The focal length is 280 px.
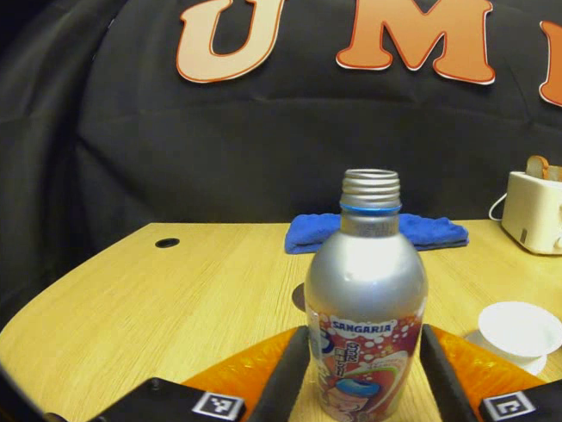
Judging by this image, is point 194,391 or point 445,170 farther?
point 445,170

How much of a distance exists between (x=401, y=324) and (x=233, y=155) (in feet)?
1.75

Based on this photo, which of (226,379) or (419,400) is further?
(419,400)

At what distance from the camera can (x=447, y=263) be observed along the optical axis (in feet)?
1.22

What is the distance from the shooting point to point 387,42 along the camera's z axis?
44.4 centimetres

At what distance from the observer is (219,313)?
0.969 ft

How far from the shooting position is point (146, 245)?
20.05 inches

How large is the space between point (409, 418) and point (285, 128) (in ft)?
1.83

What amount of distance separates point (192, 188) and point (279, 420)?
590mm

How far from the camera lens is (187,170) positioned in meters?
0.60

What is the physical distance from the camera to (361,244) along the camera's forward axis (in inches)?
4.41

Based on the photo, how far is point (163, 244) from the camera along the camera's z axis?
0.52 m

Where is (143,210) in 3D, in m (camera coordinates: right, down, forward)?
(-0.358, -0.003, 0.646)

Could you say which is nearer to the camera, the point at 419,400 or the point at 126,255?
the point at 419,400

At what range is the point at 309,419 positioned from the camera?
14.6 cm

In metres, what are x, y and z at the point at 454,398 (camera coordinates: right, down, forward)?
(0.057, 0.080, 0.063)

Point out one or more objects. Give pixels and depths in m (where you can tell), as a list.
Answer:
- wooden table [187,290]: 0.348 m
- bottle [366,294]: 0.102 m
- open cup [521,329]

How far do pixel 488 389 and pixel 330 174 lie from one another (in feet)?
1.76
